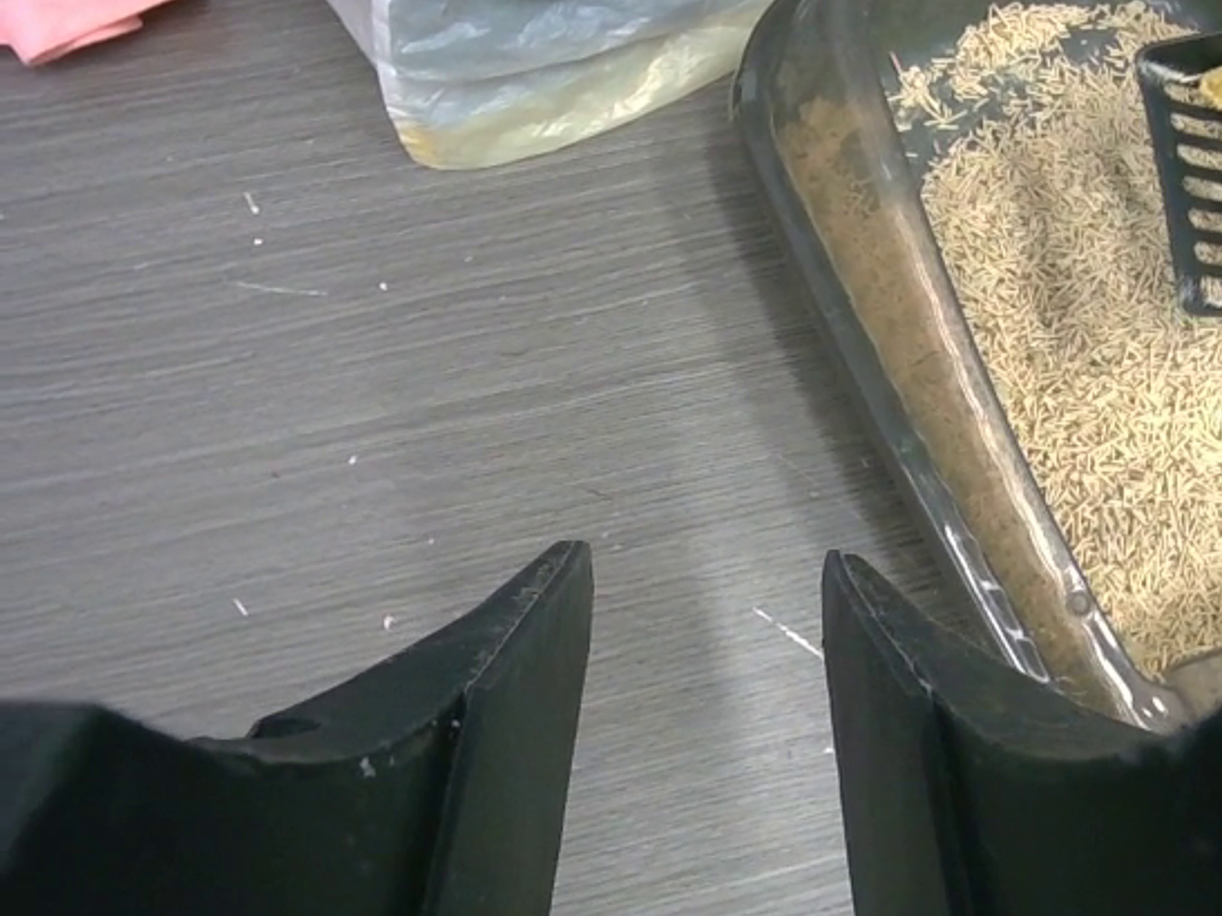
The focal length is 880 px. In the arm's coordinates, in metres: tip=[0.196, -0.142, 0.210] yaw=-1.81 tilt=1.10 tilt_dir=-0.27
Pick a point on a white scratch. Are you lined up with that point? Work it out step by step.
White scratch: pixel (756, 611)
Where the gripper would land if lowered straight down: (669, 615)
Error right in the image ≈ 0.033 m
Error up in the image ≈ 0.002 m
Image right, in the arm's axes = (cos(yaw), sin(yaw)) = (cos(-1.81), sin(-1.81)) = (-0.237, -0.972)
Image up, in the arm's axes = (-sin(yaw), cos(yaw)) = (0.972, -0.237)
Move = error right × image right + error up × image up = 0.033 × (-0.237, -0.972) + 0.002 × (0.972, -0.237) = (-0.006, -0.033) m
Target = tip + move = (0.196, -0.142) + (-0.006, -0.033) = (0.190, -0.175) m
Length of the move = √((-0.006)² + (-0.033)²) = 0.034 m
Lined up (within 0.02 m)? 0.034 ≥ 0.02, so no
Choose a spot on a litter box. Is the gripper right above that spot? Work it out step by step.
Litter box: pixel (841, 175)
Where the gripper would land if lowered straight down: (669, 615)
Error right in the image ≈ 0.049 m
Error up in the image ≈ 0.136 m
Image right, in the arm's axes = (cos(yaw), sin(yaw)) = (cos(-1.81), sin(-1.81)) = (-0.237, -0.972)
Image up, in the arm's axes = (-sin(yaw), cos(yaw)) = (0.972, -0.237)
Move = error right × image right + error up × image up = 0.049 × (-0.237, -0.972) + 0.136 × (0.972, -0.237) = (0.121, -0.080) m
Target = tip + move = (0.196, -0.142) + (0.121, -0.080) = (0.317, -0.222) m
Length of the move = √(0.121² + (-0.080)²) = 0.145 m
Lined up (within 0.02 m)? 0.145 ≥ 0.02, so no
